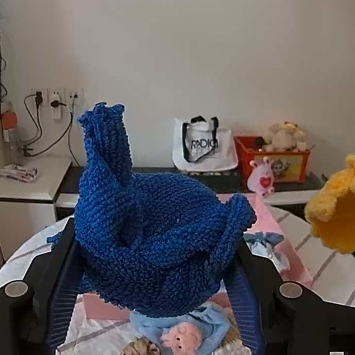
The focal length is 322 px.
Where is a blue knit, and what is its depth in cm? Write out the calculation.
Location: (149, 240)
Edge pixels: (79, 182), (219, 286)
Apparent span = sqrt((219 - 79)^2 + (286 - 182)^2) = 174 px
Physical span ≈ 6.0 cm
Depth = focal length * physical span / apparent span = 322 * 6.0 / 174 = 11.1 cm
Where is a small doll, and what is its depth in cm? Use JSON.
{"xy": [190, 337], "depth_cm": 33.2}
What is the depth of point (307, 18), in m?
1.603
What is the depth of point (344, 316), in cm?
6.9
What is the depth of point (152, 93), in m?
1.717
